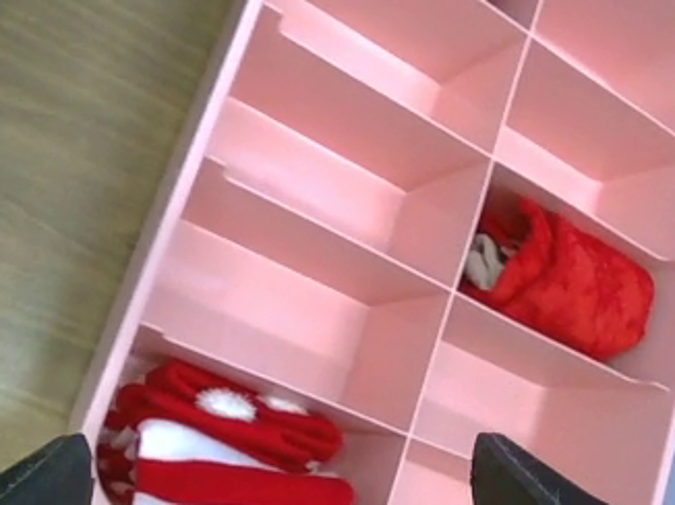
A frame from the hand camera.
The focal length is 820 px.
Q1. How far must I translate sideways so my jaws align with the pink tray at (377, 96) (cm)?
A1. 3.3 right

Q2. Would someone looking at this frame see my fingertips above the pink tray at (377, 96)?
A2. no

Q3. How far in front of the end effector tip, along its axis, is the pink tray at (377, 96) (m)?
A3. 0.196

